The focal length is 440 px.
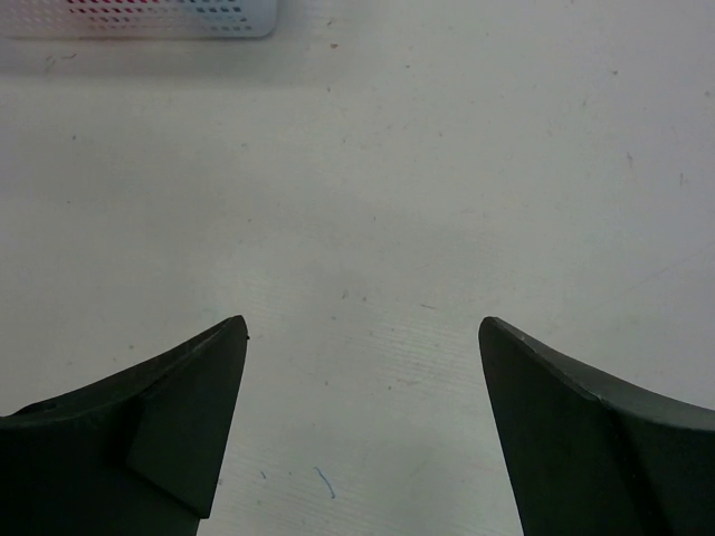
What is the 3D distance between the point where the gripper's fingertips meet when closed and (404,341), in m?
0.182

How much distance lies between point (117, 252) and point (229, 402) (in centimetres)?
28.5

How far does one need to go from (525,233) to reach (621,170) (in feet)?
0.318

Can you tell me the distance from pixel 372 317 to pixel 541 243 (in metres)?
0.142

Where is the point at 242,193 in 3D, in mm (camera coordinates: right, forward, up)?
(-103, 366, 68)

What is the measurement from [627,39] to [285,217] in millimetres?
336

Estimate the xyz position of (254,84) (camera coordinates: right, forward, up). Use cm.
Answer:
(-10.1, 39.3, 17.2)

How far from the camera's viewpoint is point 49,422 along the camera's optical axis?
60 millimetres

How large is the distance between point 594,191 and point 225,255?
299 mm

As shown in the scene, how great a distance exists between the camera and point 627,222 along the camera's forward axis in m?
0.338

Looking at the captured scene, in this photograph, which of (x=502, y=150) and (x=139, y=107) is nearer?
(x=502, y=150)

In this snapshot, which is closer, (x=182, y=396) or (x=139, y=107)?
(x=182, y=396)

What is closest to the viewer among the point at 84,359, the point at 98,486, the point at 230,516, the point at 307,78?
the point at 98,486

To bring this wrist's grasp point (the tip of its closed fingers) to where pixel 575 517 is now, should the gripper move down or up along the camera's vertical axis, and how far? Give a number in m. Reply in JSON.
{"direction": "down", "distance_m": 0.028}

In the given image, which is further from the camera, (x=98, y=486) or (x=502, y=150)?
(x=502, y=150)

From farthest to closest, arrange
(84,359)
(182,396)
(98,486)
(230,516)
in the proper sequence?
(84,359), (230,516), (182,396), (98,486)

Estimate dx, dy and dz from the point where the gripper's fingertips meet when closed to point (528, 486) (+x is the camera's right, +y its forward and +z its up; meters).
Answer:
(0.041, -0.043, -0.034)

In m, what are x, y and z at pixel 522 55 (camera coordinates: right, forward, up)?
(0.137, 0.383, 0.193)

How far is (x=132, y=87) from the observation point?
1.317 feet

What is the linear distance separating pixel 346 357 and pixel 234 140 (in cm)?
21.2

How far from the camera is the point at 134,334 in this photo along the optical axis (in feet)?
1.115

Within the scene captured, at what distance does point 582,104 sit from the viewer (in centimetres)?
36.7

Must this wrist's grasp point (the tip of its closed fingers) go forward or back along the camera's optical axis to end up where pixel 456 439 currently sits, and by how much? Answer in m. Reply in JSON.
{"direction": "forward", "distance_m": 0.156}

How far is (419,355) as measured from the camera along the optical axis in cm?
32.2

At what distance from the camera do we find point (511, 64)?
0.381m

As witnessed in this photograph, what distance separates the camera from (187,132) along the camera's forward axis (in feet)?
1.262

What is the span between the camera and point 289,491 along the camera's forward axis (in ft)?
0.997
